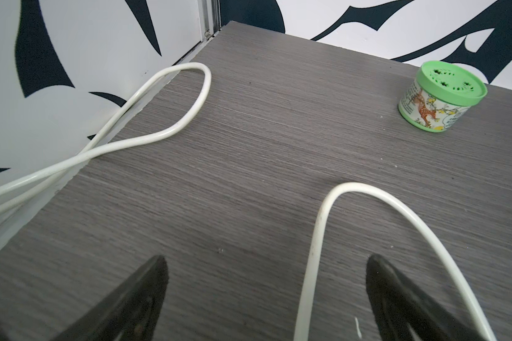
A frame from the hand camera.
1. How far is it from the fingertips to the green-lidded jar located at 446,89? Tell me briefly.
About 10.1 inches from the green-lidded jar located at 446,89.
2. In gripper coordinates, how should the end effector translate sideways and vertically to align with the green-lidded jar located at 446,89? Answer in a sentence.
The in-plane displacement from the gripper axis to the green-lidded jar located at 446,89 amounts to 7.7 inches right and 1.6 inches up.
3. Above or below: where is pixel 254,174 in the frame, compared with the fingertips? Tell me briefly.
Pixel 254,174 appears above the fingertips in the frame.
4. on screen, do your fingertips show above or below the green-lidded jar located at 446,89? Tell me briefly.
In the picture, the fingertips are below the green-lidded jar located at 446,89.
